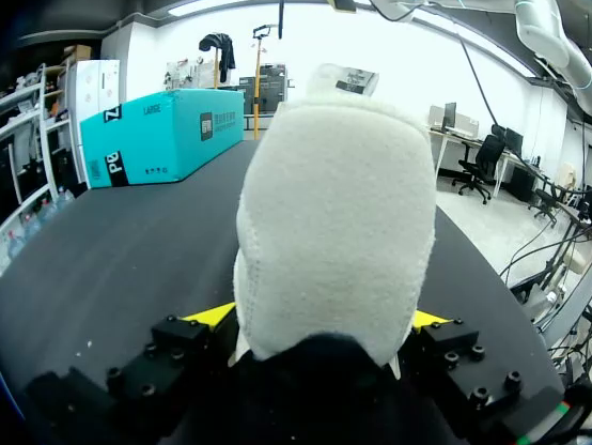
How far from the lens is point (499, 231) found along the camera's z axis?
5.313 ft

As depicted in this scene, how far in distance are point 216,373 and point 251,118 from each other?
280.6 centimetres

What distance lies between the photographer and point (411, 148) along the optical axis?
4.7cm

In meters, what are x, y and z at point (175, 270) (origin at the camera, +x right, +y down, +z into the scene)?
(-0.100, 0.038, 0.164)

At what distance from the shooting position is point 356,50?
2257 millimetres

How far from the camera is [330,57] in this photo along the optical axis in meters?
2.333

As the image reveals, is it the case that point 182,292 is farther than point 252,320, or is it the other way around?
point 182,292

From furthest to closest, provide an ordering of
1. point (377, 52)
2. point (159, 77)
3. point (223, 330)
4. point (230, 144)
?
point (159, 77) → point (377, 52) → point (230, 144) → point (223, 330)

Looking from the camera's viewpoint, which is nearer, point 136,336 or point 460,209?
point 136,336

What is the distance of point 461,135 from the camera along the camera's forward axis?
2489 millimetres

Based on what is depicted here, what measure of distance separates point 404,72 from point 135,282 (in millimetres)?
3453

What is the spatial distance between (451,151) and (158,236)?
3.669m

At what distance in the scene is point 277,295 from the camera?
0.183ft

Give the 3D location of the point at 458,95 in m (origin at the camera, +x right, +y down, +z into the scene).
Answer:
(2.444, -1.994, 2.369)

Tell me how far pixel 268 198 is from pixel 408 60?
3493 mm

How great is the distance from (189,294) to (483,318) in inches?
8.75

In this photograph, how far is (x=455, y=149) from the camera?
104.21 inches

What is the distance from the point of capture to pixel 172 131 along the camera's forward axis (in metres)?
0.297

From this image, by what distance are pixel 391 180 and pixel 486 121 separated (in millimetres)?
4314

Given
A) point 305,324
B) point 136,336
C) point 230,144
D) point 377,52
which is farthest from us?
point 377,52

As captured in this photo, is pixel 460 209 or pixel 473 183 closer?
pixel 460 209

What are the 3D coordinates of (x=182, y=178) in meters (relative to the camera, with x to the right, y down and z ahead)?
(-0.196, -0.077, 0.347)

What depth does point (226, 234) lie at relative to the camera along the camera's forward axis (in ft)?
0.689
